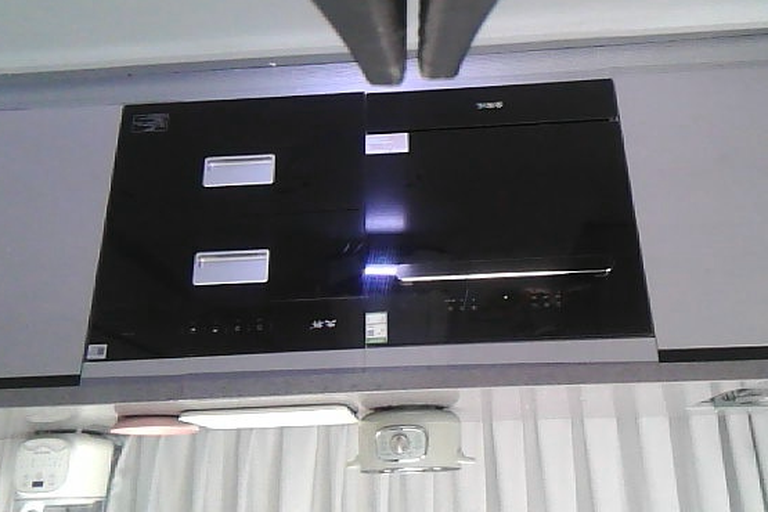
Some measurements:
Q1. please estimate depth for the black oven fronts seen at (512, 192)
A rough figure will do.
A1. 5 ft

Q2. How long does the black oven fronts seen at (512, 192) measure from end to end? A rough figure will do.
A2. 4 ft

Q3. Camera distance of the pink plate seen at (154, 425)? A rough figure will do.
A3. 5 ft

